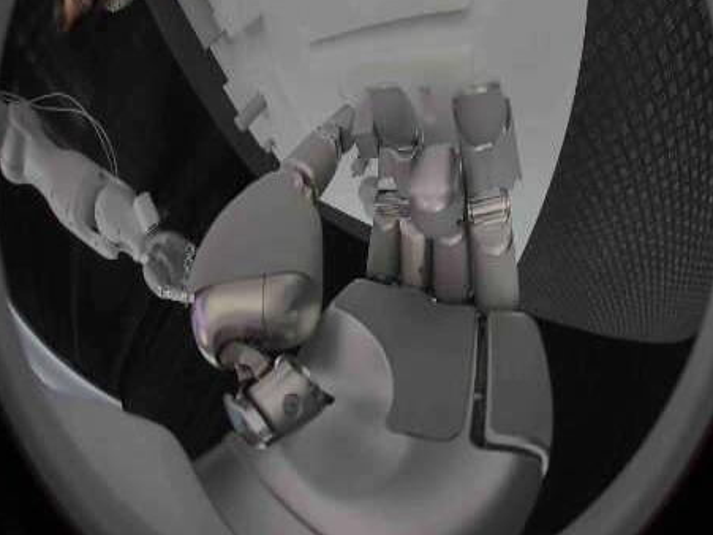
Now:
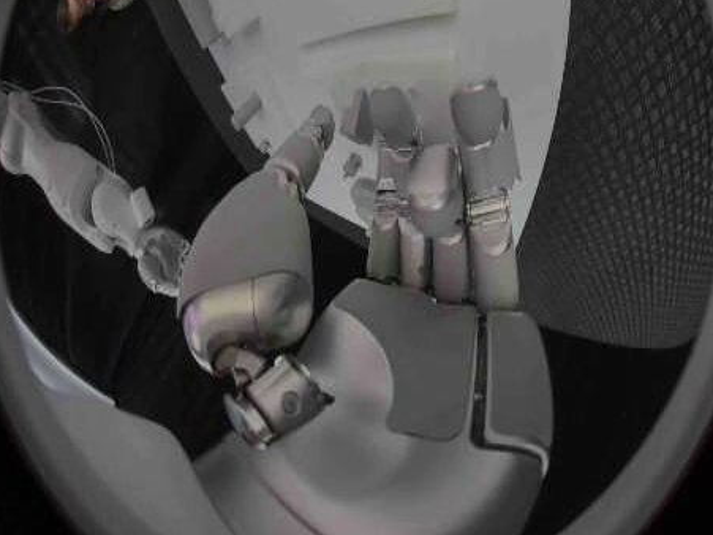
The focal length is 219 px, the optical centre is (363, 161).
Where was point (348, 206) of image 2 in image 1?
[356, 206]
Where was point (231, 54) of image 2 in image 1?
[234, 53]
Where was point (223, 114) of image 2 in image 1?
[226, 115]
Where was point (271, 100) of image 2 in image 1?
[275, 99]
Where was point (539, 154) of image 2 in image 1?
[552, 152]
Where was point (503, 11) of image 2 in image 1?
[518, 8]
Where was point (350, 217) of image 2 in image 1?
[360, 217]
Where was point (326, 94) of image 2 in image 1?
[333, 93]
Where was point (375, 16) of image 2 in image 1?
[386, 12]
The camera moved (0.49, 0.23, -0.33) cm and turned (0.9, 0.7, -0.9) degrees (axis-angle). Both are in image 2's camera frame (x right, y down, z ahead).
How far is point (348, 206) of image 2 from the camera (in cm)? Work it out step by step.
In image 1: (356, 206)
Lens distortion: too large to triangulate
Estimated depth ≈ 29.2 cm
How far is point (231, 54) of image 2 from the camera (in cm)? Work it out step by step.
In image 1: (234, 53)
Lens distortion: too large to triangulate
Estimated depth ≈ 21.4 cm
